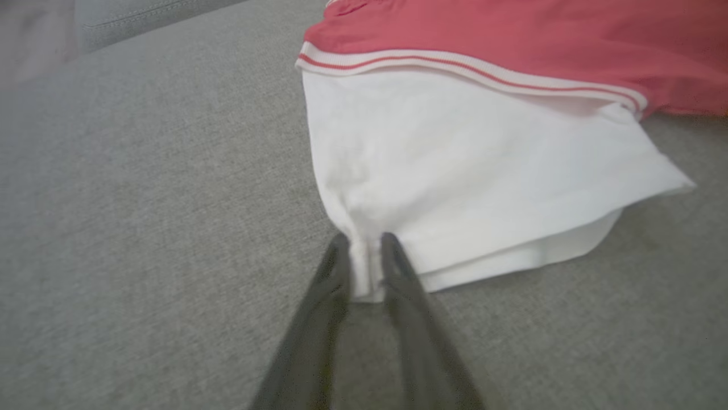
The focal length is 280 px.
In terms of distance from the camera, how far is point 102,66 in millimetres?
176

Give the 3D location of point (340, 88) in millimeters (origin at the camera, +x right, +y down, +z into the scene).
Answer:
(-11, -62, 132)

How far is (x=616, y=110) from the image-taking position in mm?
108

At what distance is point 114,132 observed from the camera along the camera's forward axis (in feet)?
0.45

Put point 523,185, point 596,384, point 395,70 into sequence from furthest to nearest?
1. point 395,70
2. point 523,185
3. point 596,384

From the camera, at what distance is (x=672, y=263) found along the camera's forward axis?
9.5 centimetres

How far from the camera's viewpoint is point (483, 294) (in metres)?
0.09

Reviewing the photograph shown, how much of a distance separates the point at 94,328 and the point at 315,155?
0.10m

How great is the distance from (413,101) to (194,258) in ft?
0.36

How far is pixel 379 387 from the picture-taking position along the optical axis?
0.08 metres

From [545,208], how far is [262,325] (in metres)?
0.10

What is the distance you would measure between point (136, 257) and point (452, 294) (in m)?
0.12

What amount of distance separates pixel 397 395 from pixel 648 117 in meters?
0.17

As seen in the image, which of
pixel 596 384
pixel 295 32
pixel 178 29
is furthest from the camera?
pixel 178 29

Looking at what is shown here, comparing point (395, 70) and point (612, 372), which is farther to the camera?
point (395, 70)

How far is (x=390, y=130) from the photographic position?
118 millimetres

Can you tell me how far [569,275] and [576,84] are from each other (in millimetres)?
84

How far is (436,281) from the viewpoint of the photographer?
0.09m

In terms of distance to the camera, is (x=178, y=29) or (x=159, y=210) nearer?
(x=159, y=210)

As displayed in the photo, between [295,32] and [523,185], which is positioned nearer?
[523,185]

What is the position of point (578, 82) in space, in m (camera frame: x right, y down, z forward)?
(0.093, -0.059, 0.117)

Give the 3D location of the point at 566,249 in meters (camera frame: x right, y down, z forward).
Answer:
(0.070, 0.011, 0.095)

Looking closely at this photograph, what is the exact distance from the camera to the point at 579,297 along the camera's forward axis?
90mm
